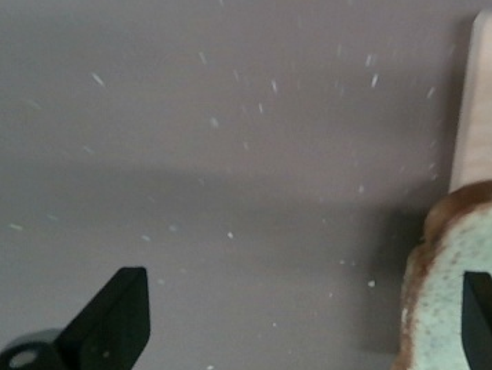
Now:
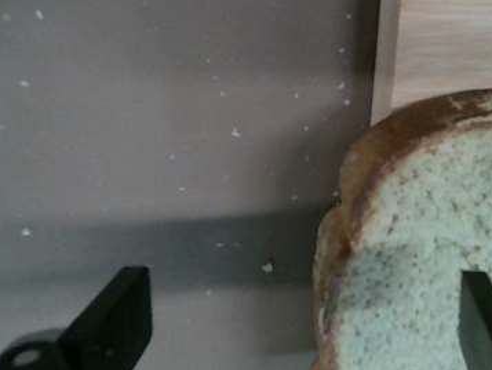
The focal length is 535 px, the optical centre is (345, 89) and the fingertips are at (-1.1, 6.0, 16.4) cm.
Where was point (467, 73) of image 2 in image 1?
out of view
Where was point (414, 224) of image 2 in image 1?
[470, 260]
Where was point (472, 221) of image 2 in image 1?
out of view
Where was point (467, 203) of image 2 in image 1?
out of view
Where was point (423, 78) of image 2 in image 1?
[484, 167]
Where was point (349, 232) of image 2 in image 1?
[427, 260]
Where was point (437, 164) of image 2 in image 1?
[486, 223]
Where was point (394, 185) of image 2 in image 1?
[458, 232]
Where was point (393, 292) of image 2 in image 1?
[453, 306]
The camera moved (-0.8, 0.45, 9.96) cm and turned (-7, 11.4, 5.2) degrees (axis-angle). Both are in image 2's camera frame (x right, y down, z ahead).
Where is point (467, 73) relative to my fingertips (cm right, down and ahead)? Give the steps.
In image 1: out of view, so can't triangulate
Depth by eye: about 16.7 cm
Right of the camera = (x - centre x) * depth / focal length = (467 - 345) * 16.7 / 535 = 3.8 cm
Down from the camera = (y - centre y) * depth / focal length = (73 - 89) * 16.7 / 535 = -0.5 cm
Offset = (right, down, depth) - fingertips = (3.8, -0.5, 16.7) - (-1.1, 6.0, 16.4) = (4.9, -6.5, 0.3) cm
Is that point where the fingertips would close? no
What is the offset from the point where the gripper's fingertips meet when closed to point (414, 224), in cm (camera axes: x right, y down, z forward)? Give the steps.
In image 1: (470, 260)
Lens distortion: small
Without the rotation = (470, 260) rotated by (7, -11.4, -5.2) degrees = (371, 180)
Parallax in y = 180 - 224 = -44 px
Pixels from centre = 180 - 89 = 91 px
Depth = (focal length * move down - pixels from centre * move ahead) / parallax = (535 * 0.45 - 91 * 9.96) / (-44) = (240.75 - 906.36) / (-44) = -665.61 / (-44) = 15.1 cm
Right of the camera = (x - centre x) * depth / focal length = (414 - 345) * 15.1 / 535 = 1.9 cm
Down from the camera = (y - centre y) * depth / focal length = (224 - 89) * 15.1 / 535 = 3.8 cm
Offset = (right, down, depth) - fingertips = (1.9, 3.8, 15.1) - (-1.1, 6.0, 16.4) = (3.0, -2.2, -1.3) cm
Is that point where the fingertips would close? no
